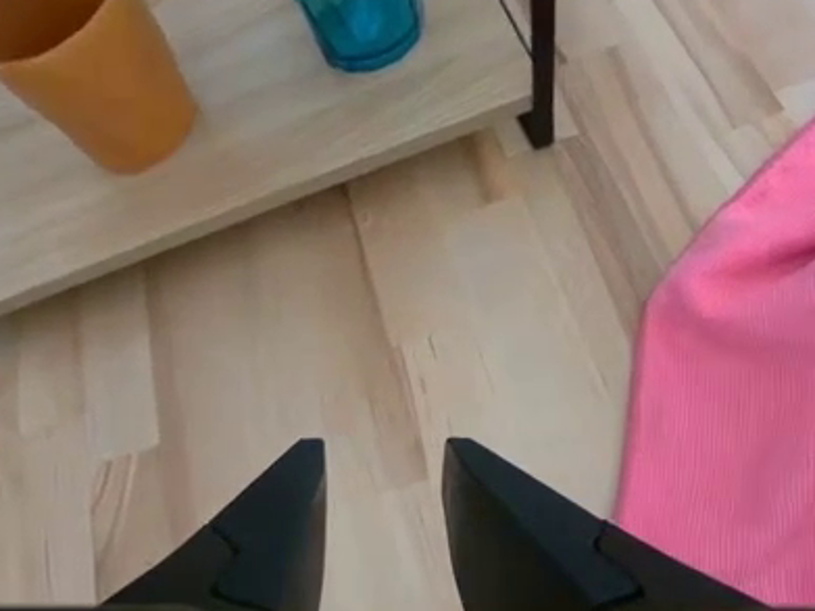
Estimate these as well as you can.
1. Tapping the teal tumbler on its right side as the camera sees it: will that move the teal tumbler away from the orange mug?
No.
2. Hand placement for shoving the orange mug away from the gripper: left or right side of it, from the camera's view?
Right.
